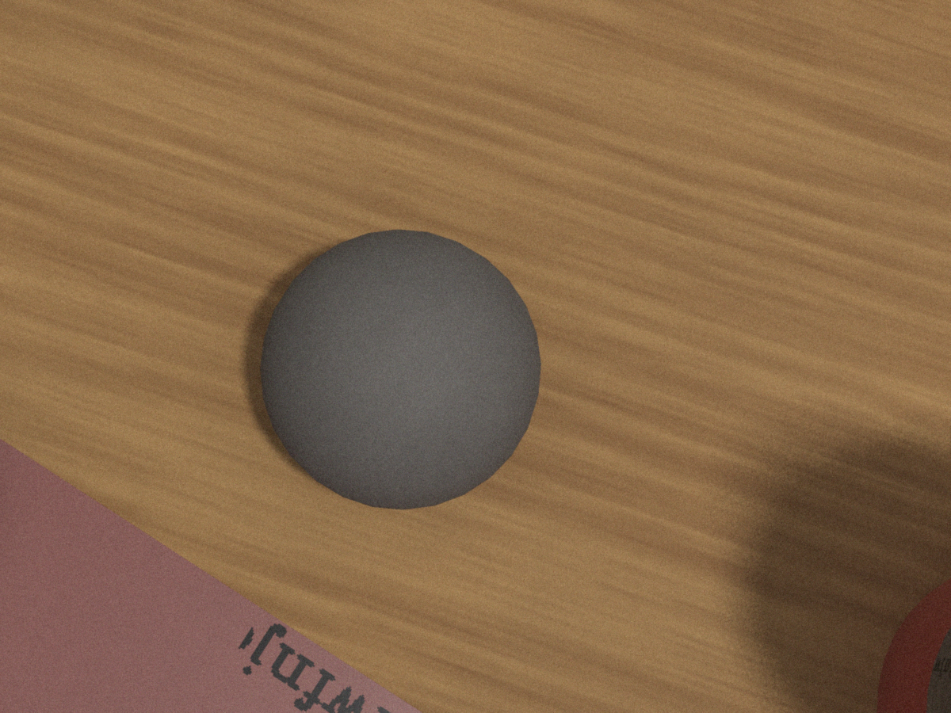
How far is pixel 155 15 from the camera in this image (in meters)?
0.395

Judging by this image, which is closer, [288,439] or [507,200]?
[288,439]

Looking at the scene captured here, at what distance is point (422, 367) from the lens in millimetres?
310

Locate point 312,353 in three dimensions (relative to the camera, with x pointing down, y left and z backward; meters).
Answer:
(-0.001, 0.036, -0.315)

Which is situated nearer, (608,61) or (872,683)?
(872,683)

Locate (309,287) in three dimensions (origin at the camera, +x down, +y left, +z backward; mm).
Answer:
(-15, 37, -323)

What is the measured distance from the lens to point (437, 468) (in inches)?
12.56

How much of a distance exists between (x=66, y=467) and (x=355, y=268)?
106mm

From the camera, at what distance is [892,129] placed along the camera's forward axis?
0.389 m

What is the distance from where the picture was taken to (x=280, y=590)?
36.6cm

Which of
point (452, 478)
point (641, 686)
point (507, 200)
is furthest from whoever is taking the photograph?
point (507, 200)

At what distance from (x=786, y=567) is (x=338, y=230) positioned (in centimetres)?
14.7

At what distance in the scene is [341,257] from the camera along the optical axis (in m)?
0.326

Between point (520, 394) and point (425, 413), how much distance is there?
2.6cm

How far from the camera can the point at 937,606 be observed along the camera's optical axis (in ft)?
1.138

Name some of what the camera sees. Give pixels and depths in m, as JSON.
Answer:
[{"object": "ball", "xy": [400, 369], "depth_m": 0.309}]

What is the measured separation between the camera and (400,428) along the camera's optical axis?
1.022ft

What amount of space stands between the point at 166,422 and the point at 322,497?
0.046 metres
